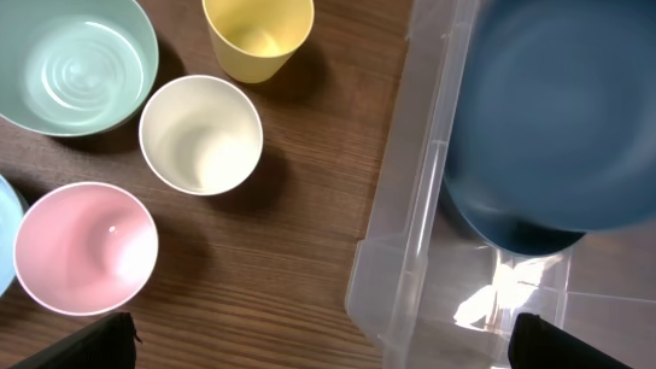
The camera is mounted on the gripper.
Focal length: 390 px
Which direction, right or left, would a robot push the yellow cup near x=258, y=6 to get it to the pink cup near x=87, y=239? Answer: left
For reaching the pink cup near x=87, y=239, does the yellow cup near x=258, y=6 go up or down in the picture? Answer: down
